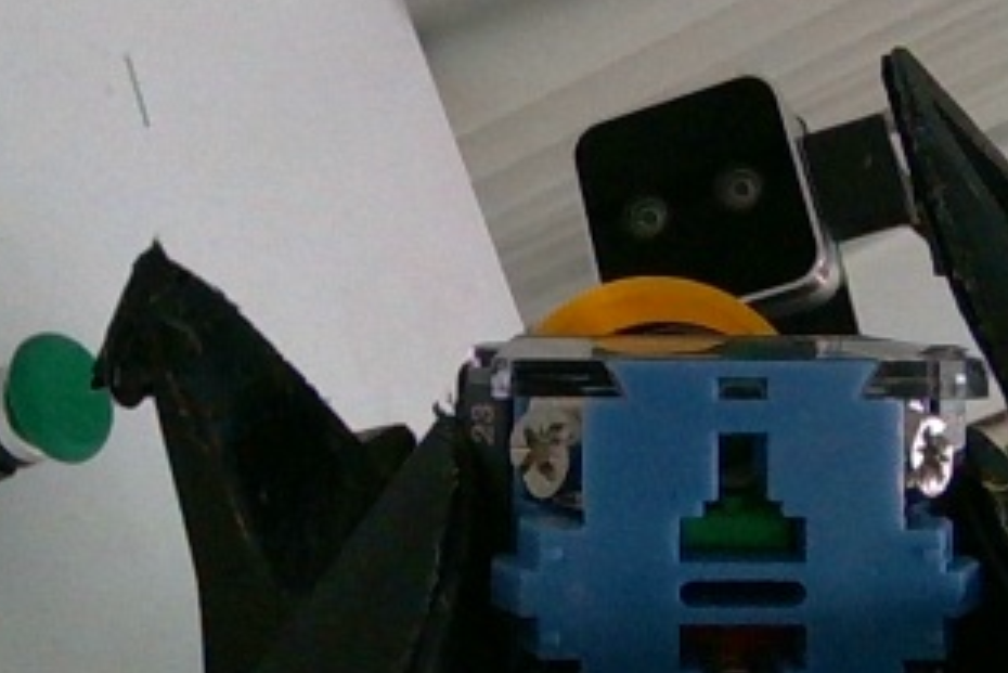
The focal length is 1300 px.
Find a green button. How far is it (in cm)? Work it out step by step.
Position in the image: (60, 411)
Opposite edges: (60, 336), (60, 460)
Apparent size = 460 − 336 = 124 px
Actual size ≈ 3.5 cm
Distance = focal length × actual size ÷ apparent size = 1300 × 3.5 ÷ 124 = 36.7 cm
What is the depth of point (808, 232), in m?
0.216
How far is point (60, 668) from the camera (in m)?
0.412
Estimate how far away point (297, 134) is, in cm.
72.6
